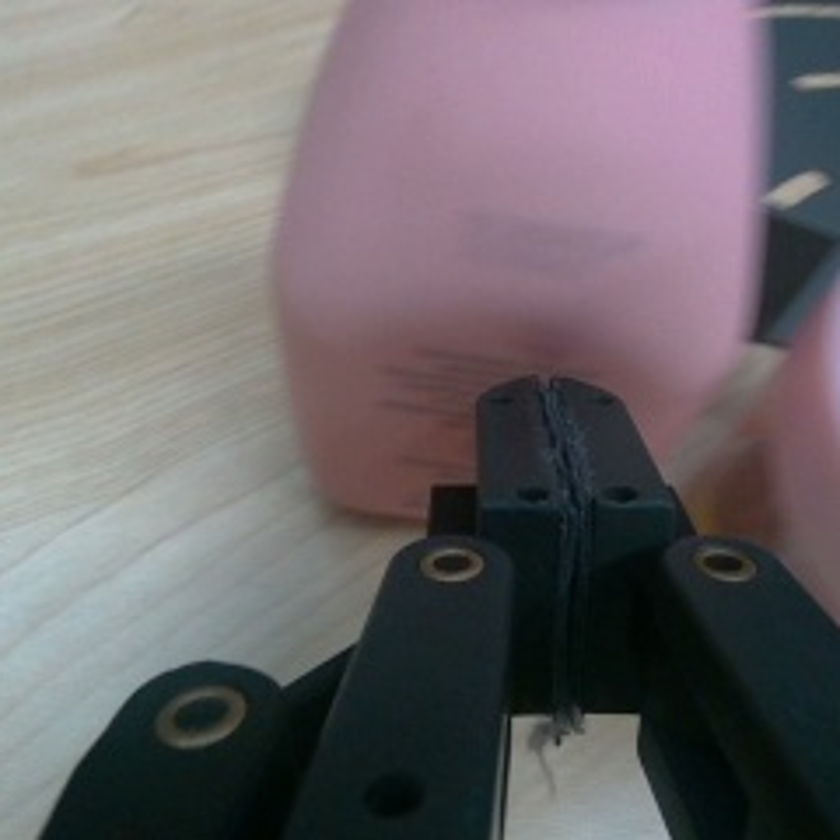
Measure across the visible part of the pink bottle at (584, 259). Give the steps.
Physical span ≈ 6.6 cm
Endpoints: (274, 259), (757, 259)
Apparent span = 757 − 274 = 483 px
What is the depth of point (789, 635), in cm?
6.3
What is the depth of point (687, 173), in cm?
8.9
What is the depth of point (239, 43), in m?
0.232
